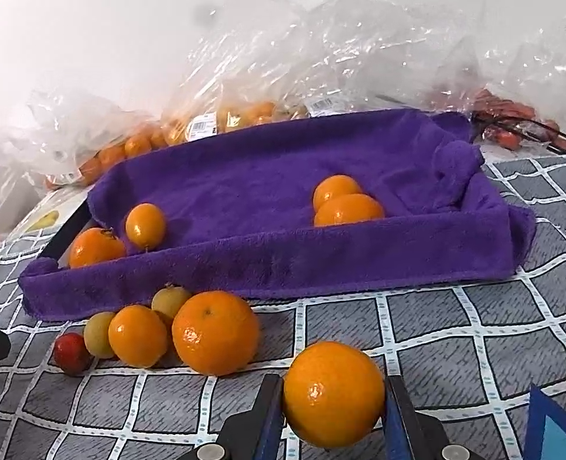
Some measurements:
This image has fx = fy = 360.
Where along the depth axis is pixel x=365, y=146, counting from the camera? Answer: I'd estimate 33.5 centimetres.
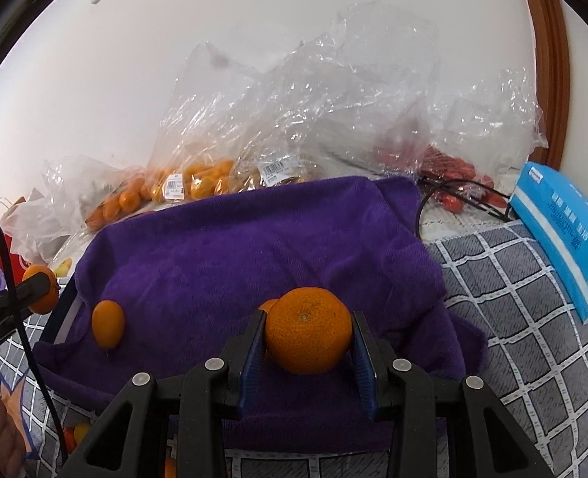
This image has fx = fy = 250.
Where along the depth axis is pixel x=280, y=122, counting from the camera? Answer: I'd estimate 26.2 centimetres.
